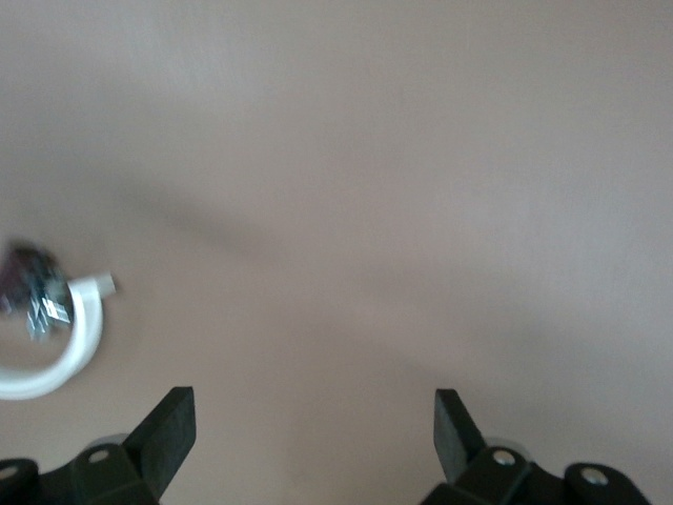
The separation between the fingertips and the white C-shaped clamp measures 36.5 cm.
